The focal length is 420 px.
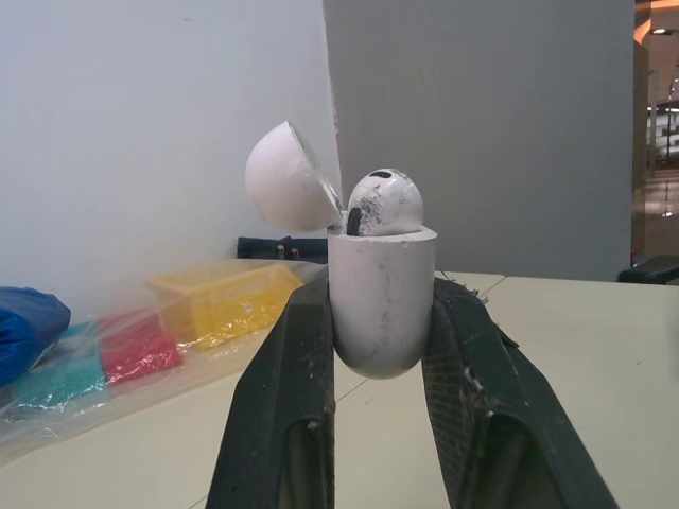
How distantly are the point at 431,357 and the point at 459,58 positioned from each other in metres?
0.865

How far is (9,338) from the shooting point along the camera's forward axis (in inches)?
14.27

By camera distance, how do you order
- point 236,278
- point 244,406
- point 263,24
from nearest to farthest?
point 244,406 → point 236,278 → point 263,24

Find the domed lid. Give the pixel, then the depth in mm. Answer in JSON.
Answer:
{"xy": [288, 175], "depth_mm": 74}

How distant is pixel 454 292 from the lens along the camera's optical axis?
0.265 ft

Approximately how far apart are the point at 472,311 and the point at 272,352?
36 millimetres

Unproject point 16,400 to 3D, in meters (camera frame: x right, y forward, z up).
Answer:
(-0.275, 0.349, -0.124)

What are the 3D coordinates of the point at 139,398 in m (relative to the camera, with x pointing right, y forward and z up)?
(-0.184, 0.378, -0.132)

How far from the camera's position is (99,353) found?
0.416 meters

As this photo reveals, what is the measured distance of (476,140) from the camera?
33.06 inches

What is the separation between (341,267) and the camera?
7.7 cm

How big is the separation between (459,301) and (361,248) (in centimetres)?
2.2

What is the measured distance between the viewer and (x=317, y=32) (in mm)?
880

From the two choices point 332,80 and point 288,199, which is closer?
point 288,199

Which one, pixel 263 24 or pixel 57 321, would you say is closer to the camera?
pixel 57 321

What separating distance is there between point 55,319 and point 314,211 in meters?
0.480

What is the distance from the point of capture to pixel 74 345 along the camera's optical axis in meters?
0.452

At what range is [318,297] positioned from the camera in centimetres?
8.1
